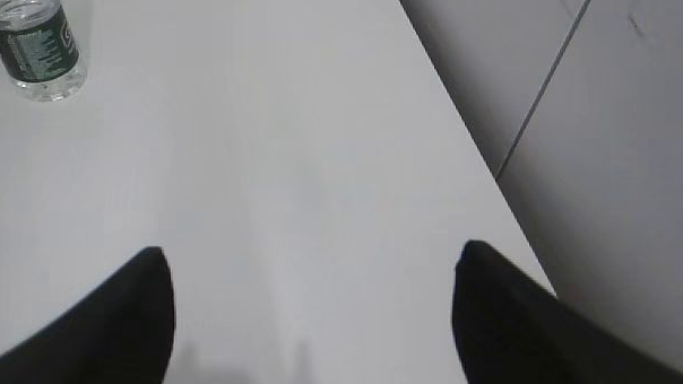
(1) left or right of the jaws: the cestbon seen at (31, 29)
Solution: Should be left.
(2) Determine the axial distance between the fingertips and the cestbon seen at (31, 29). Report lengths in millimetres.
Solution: Approximately 320 mm.
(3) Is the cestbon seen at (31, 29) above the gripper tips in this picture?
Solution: Yes.
